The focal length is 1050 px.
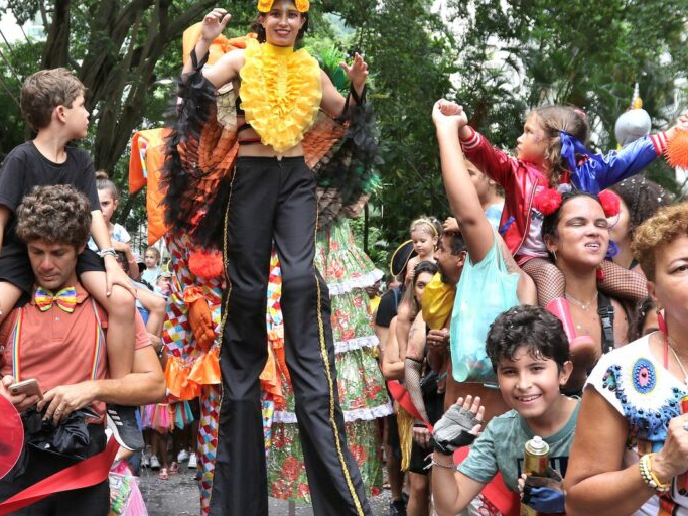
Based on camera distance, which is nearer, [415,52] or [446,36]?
[415,52]

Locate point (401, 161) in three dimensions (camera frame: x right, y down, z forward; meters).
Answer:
(0.87, -1.47, 16.05)

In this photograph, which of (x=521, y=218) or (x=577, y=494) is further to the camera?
(x=521, y=218)

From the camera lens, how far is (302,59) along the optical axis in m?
4.57

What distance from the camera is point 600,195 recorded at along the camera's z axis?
179 inches

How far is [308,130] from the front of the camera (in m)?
4.73

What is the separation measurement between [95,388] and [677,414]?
2.01m

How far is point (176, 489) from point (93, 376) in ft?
14.7

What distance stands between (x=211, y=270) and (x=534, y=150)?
181 cm

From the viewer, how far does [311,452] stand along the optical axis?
432cm

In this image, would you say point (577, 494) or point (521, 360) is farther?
point (521, 360)

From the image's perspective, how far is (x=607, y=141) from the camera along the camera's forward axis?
1910 centimetres

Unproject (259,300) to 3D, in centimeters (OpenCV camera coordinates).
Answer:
(-36, 18, 450)

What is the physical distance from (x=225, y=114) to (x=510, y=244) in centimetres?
137

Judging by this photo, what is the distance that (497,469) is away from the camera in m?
3.88

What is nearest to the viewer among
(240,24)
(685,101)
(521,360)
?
(521,360)

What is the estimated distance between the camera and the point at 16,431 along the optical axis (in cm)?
360

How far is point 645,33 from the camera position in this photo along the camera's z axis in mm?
15457

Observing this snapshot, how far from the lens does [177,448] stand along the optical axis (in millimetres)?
9206

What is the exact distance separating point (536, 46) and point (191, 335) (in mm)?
12877

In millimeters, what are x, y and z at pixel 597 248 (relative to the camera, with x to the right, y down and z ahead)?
(1012, -38, 4236)

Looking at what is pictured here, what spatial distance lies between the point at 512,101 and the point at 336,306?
11367 millimetres

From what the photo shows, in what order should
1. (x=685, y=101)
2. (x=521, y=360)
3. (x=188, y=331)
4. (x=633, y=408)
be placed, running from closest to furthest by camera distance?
1. (x=633, y=408)
2. (x=521, y=360)
3. (x=188, y=331)
4. (x=685, y=101)
